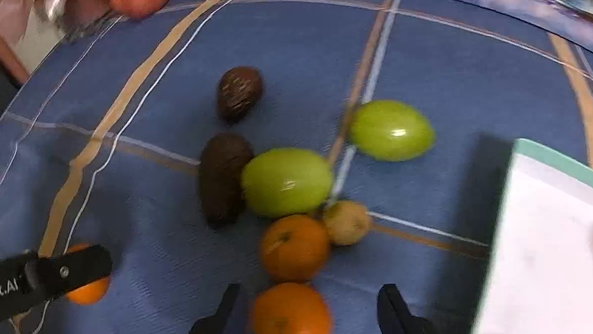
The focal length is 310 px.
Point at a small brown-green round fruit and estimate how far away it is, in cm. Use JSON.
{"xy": [349, 221], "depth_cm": 16.1}
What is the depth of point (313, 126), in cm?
21.0
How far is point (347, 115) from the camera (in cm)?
21.0
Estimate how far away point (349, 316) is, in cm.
15.7
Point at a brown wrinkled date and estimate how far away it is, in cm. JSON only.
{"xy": [239, 89], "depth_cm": 20.6}
